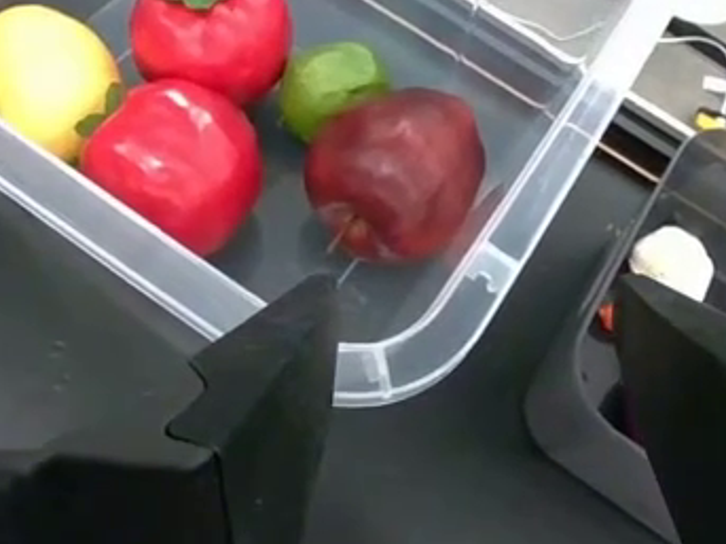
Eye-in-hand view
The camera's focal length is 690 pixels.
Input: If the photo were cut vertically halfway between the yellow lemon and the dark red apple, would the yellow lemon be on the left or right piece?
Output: left
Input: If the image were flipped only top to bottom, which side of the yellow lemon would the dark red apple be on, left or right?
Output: right
